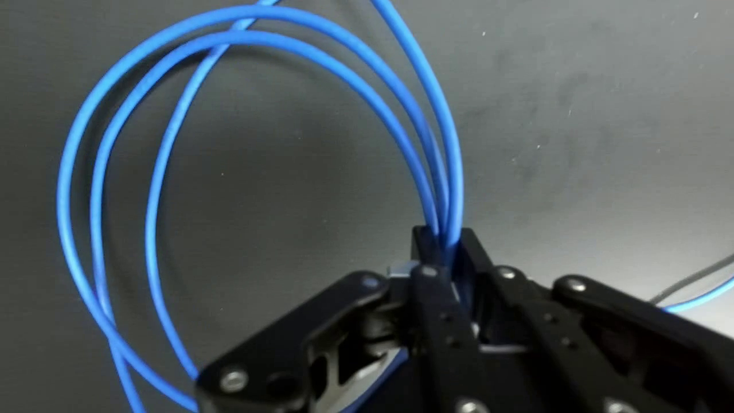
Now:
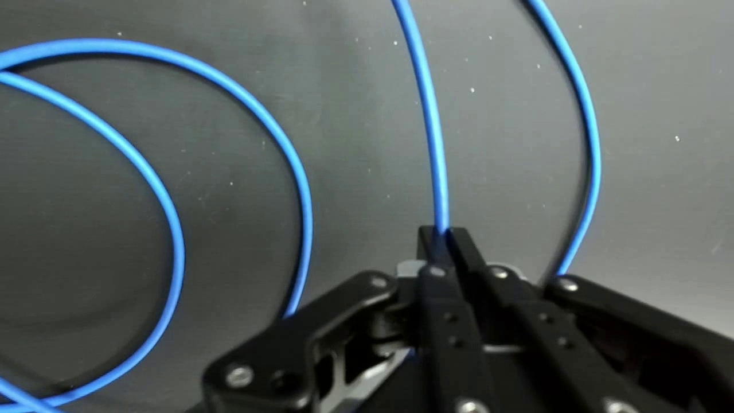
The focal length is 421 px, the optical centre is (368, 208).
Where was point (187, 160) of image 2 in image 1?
[511, 129]
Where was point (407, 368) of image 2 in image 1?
on the gripper
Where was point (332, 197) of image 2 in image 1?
[612, 153]
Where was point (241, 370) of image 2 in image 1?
on the gripper
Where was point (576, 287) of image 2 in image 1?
on the gripper
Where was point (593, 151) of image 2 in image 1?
out of view
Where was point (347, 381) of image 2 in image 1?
on the gripper
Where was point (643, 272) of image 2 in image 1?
out of view
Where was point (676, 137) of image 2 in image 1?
out of view
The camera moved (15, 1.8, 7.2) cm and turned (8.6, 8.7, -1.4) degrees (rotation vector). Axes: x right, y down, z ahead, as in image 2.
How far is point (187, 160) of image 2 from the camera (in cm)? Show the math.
In image 1: (511, 129)
Lens distortion: small
With the camera's turn undone = (511, 129) rotated by (-8.6, -8.7, 1.4) degrees = (442, 198)
Shift in x = 442 − 187 = 255 px
Pixels from centre = 442 − 368 = 74 px
Depth = (focal length × move right − pixels from centre × move ahead) / shift = (421 × 15 − 74 × 7.2) / 255 = (6315 − 532.8) / 255 = 5782.2 / 255 = 22.7 cm
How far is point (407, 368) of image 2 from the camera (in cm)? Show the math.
In image 1: it moves with the camera, so can't triangulate
Depth ≈ 9.1 cm
